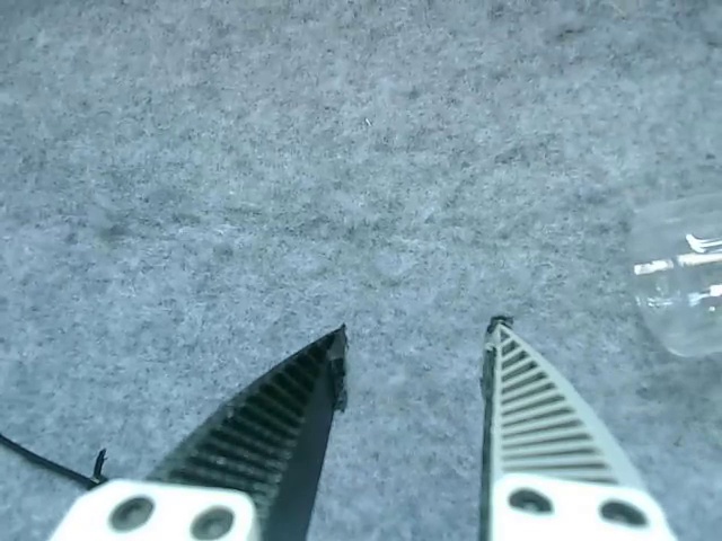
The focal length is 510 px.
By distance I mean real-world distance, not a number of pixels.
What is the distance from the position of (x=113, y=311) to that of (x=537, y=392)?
147mm

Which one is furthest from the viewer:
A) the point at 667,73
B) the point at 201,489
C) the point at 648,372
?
the point at 667,73

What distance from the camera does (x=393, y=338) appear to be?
0.547 ft

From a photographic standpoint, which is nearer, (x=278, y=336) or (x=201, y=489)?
(x=201, y=489)

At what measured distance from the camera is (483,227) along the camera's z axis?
0.172 meters

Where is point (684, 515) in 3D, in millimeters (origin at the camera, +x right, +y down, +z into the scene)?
(92, 69, 143)

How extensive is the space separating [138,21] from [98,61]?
2.3 centimetres

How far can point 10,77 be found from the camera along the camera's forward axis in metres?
0.215

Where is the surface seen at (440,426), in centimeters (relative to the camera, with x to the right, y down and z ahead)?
(2.5, 4.8, 15.8)

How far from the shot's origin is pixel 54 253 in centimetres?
19.2

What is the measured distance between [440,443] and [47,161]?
18.2cm

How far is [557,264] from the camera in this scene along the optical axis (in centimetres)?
16.5

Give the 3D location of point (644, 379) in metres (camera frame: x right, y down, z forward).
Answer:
(0.085, 0.032, 0.154)

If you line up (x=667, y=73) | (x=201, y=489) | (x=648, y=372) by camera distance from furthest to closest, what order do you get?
(x=667, y=73) > (x=648, y=372) > (x=201, y=489)

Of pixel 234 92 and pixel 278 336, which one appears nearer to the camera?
pixel 278 336

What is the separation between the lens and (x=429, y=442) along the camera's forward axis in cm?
15.8

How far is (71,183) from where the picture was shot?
0.649 ft

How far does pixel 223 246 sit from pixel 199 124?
5.1cm

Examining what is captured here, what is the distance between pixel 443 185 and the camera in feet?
0.581

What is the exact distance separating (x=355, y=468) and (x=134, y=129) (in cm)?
15.1

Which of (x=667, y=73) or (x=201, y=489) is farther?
(x=667, y=73)

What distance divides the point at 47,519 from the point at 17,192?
12.2cm

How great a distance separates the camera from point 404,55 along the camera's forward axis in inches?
7.53
